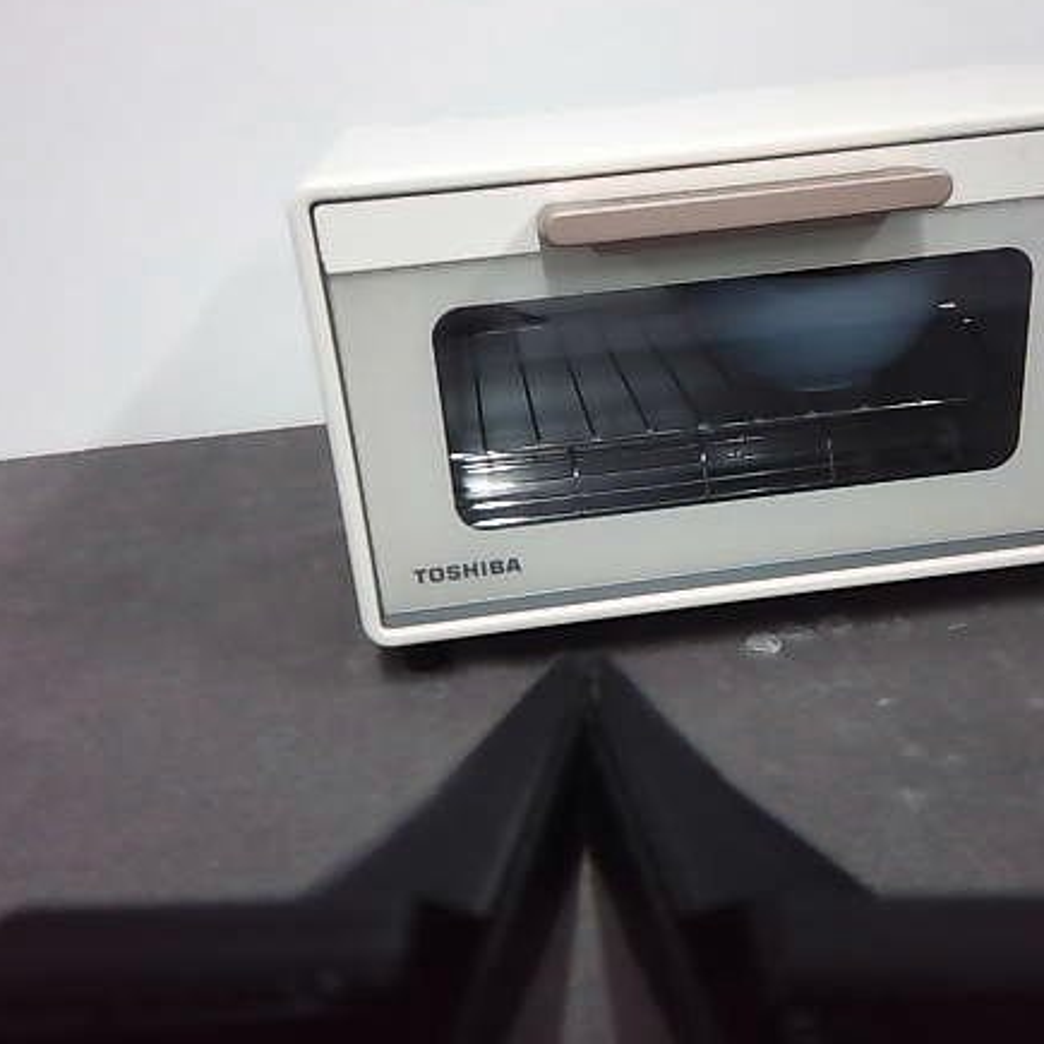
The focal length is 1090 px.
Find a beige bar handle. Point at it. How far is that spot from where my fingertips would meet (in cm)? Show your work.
Where the fingertips would meet: pixel (591, 731), depth ≈ 12.3 cm
Beige bar handle: pixel (891, 190), depth ≈ 35.8 cm
Ahead = object depth - fingertip depth = 35.8 - 12.3 = 23.5 cm
Right of the fingertips ≈ 10.0 cm
Down from the fingertips ≈ -12.1 cm
Distance = √(ahead² + right² + down²) = √(23.5² + 10.0² + (-12.1)²) = 28.3 cm
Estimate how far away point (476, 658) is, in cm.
46.5
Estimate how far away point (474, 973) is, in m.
0.070
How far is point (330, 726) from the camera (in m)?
0.427
